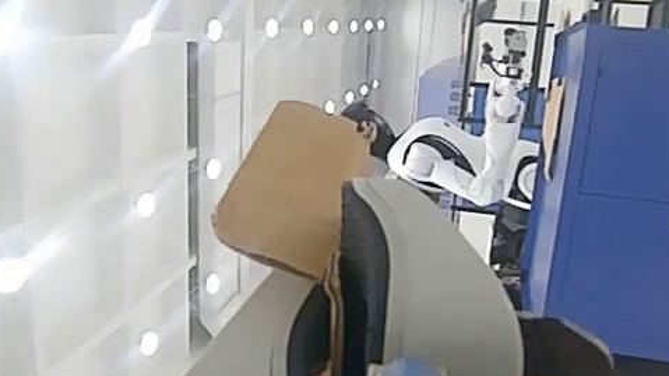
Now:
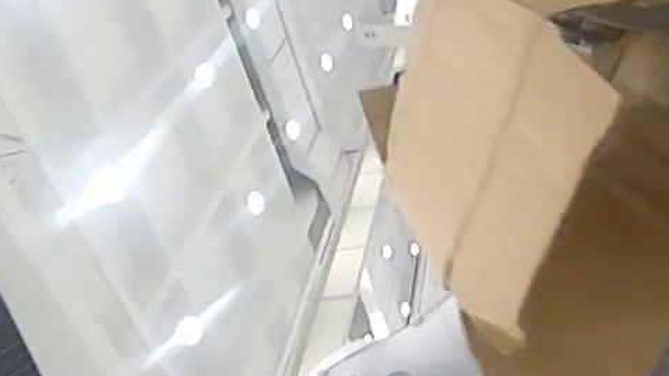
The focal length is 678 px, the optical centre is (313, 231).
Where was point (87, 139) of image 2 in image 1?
[8, 227]
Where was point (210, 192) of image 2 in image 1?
[110, 322]
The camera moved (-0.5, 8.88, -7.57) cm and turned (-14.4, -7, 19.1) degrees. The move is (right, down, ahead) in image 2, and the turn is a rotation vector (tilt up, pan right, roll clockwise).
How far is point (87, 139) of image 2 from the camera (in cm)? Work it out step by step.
Same point in image 1: (8, 227)
Lens distortion: too large to triangulate
Depth by eye: about 508.8 cm
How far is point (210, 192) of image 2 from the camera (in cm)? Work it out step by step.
Same point in image 1: (110, 322)
Lens distortion: small
Corrected for the turn = (110, 322) rotated by (14.4, 7, -19.1) degrees = (210, 199)
Disparity in y = 199 - 192 = 7 px, too small to triangulate
Depth by eye: about 607.9 cm
